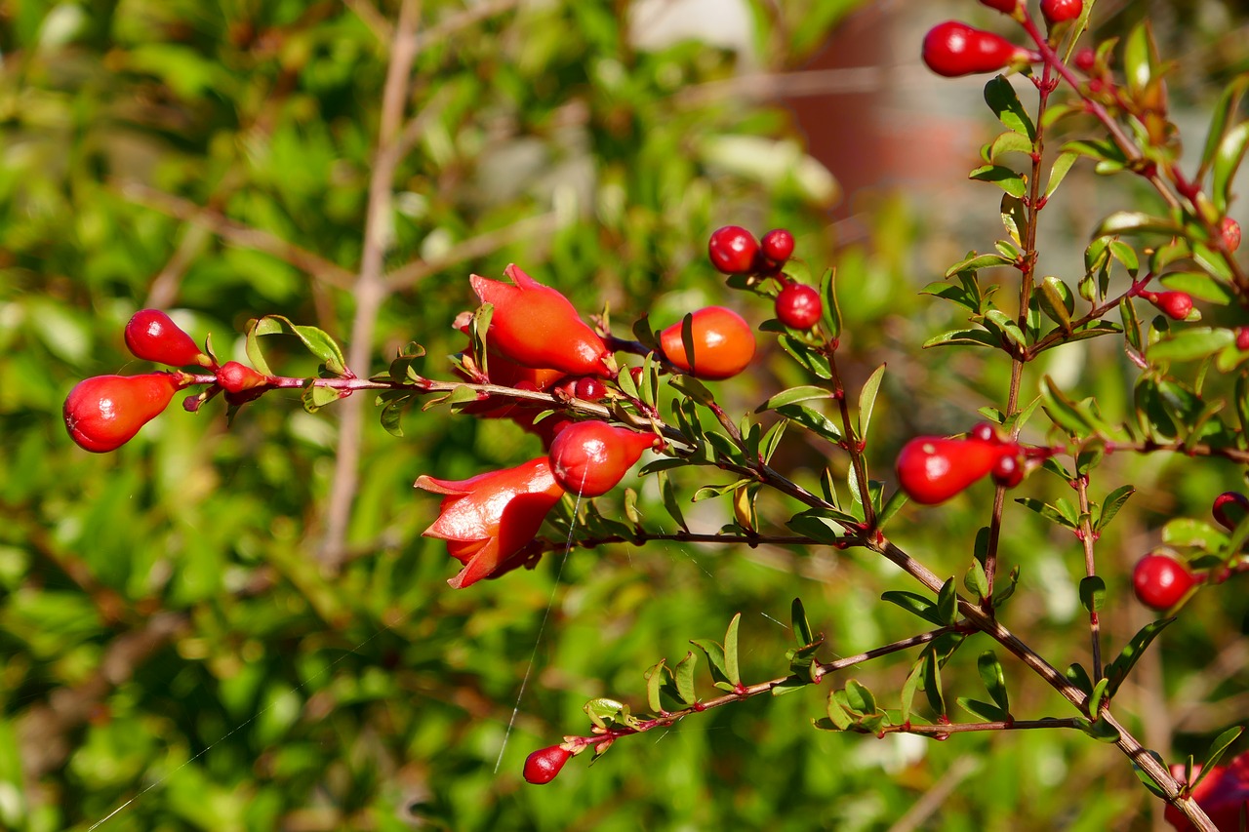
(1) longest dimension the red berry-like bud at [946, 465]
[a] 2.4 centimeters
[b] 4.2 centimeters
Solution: a
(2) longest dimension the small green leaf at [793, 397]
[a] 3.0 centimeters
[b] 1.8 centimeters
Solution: b
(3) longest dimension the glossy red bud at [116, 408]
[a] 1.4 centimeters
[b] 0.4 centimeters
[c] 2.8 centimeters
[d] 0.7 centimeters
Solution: c
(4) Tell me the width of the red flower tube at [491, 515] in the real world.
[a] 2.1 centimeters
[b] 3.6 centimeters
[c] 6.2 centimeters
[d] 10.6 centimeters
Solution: a
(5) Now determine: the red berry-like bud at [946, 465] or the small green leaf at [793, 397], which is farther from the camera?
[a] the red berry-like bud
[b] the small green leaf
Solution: b
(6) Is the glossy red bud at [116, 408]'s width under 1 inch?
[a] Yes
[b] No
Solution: a
